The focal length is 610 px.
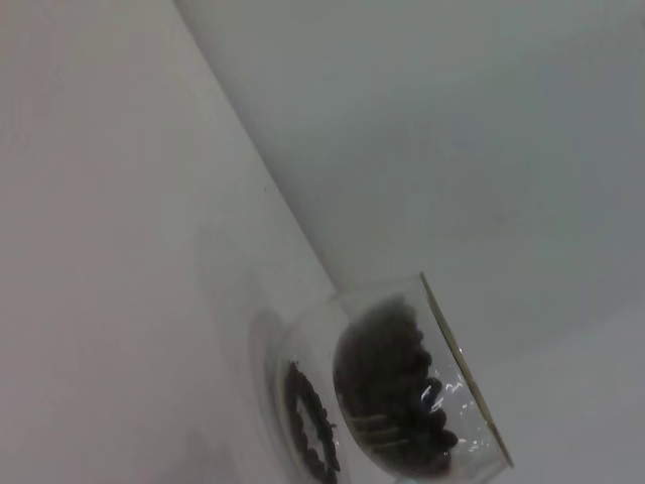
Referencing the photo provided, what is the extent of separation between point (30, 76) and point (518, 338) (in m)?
0.507

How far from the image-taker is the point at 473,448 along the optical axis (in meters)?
0.217

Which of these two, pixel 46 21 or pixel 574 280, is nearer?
pixel 46 21

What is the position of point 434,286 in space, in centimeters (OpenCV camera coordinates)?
(10.7, 3.8, 55.3)

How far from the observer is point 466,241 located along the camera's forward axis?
53.4 centimetres

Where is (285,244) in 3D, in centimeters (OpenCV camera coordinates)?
(-2.0, 0.0, 41.5)

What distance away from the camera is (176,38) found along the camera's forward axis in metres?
0.382

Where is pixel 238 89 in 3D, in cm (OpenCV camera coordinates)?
(-5.8, -11.7, 46.4)

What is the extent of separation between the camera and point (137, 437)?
0.146 meters

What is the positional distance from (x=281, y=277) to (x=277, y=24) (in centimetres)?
20.3

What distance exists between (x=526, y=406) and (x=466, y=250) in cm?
19.4

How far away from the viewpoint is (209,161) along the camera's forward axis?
32.1 centimetres

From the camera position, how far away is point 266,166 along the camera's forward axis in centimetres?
49.1

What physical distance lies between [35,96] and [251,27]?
0.985 feet

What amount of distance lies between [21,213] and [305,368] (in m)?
0.172

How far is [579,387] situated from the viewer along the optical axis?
613 mm

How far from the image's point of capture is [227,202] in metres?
0.317

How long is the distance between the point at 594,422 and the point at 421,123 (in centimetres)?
37.5

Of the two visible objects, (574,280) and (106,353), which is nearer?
(106,353)

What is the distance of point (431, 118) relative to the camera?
485 millimetres

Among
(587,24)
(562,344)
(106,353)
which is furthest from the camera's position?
(562,344)

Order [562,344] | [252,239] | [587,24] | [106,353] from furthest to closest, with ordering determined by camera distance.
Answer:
[562,344] → [587,24] → [252,239] → [106,353]

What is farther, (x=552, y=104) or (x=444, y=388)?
(x=552, y=104)
